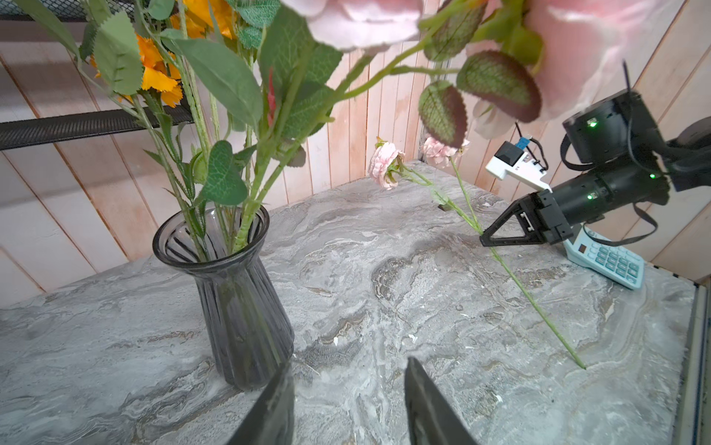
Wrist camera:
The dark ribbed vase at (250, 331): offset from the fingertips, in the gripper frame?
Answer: Measured from the fingertips in the gripper frame, the dark ribbed vase at (250, 331) lies 4.2 in left, 5.0 in down and 5.2 in forward.
